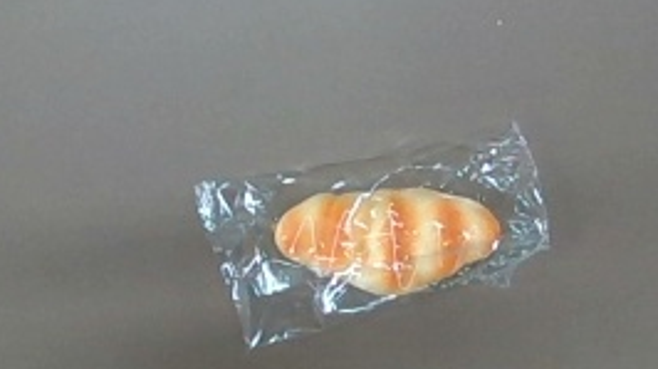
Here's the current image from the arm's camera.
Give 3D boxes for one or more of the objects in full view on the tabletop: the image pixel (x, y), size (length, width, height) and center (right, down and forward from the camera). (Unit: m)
plastic wrapped bread: [300, 251], [0.204, 0.102, 0.030], [0.031, 0.031, 0.584] m

